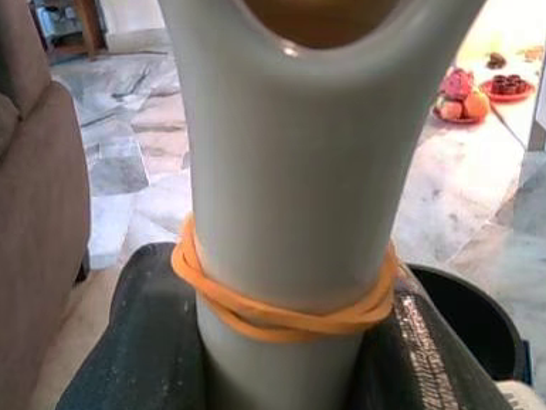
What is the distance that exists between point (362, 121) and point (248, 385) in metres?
0.038

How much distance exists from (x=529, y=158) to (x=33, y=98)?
4.381 feet

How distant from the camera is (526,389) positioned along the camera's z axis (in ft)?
1.801

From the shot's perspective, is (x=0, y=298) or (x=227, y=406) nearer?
(x=227, y=406)

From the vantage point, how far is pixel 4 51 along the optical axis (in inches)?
39.51

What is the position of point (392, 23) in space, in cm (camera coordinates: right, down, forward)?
(1.5, -2.4, 7.8)

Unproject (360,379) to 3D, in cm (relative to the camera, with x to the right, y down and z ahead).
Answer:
(1.1, 2.2, 7.3)

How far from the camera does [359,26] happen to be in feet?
0.270

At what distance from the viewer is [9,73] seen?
100.8 centimetres

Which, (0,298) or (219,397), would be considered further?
(0,298)

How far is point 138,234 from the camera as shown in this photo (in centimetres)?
157.4

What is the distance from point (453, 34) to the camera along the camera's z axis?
80 mm

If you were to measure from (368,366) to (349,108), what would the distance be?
34 mm

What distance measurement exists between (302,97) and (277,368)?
0.115ft

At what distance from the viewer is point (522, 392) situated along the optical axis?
1.793 feet

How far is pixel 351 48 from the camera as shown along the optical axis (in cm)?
7.7

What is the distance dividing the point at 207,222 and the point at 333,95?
0.027m

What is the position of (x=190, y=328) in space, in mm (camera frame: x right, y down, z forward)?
(-10, 15, 70)

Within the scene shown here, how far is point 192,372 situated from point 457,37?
0.185 ft

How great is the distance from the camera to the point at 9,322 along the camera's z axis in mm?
864
